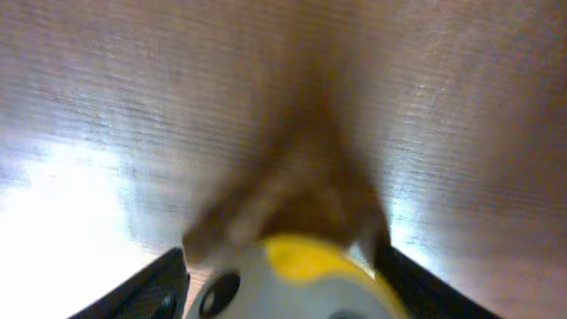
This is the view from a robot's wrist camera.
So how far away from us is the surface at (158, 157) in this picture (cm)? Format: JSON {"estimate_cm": 8.3}
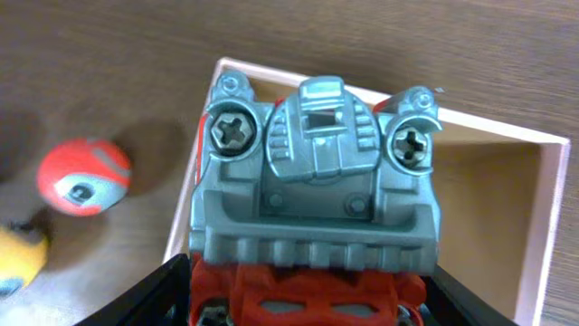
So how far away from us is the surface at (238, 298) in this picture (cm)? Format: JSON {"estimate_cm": 6.6}
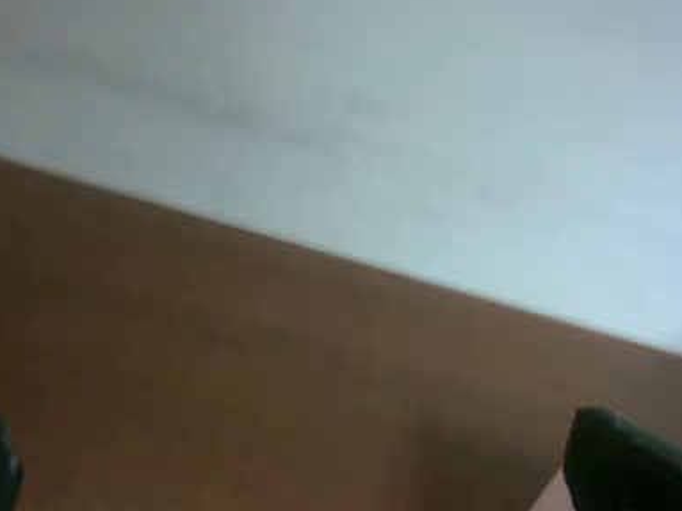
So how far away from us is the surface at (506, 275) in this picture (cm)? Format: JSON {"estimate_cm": 63.2}
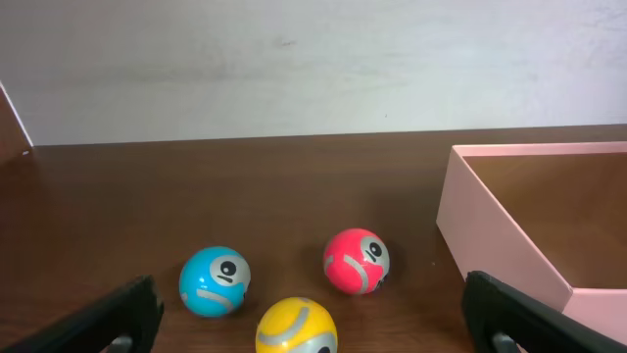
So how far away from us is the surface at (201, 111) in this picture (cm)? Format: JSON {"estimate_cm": 59.7}
